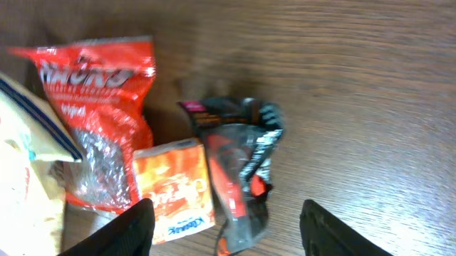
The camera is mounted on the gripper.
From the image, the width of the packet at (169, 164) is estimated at 4.8 centimetres.
